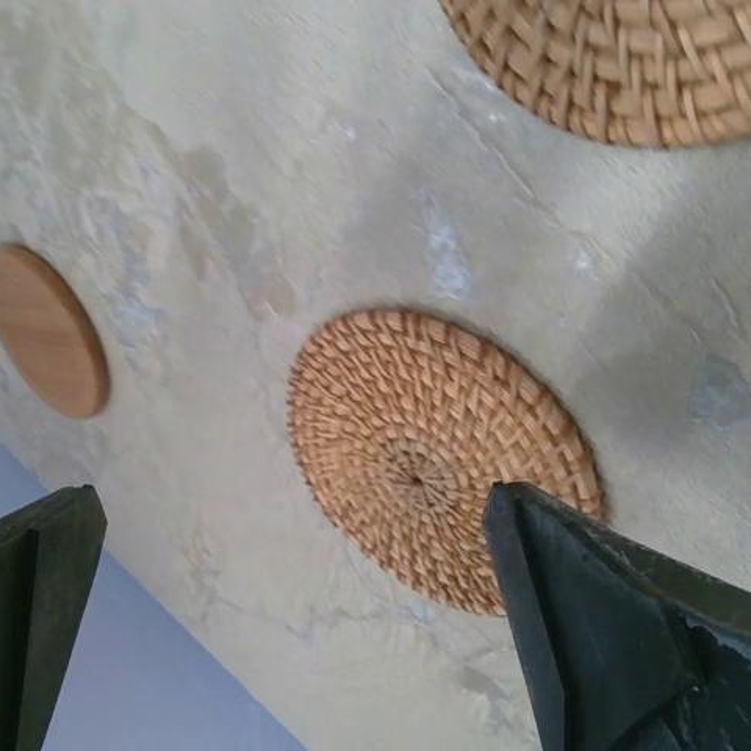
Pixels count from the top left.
the woven round coaster near (426, 421) observed depth	19.3 centimetres
the woven round coaster near (426, 421) horizontal side vs hand	Right
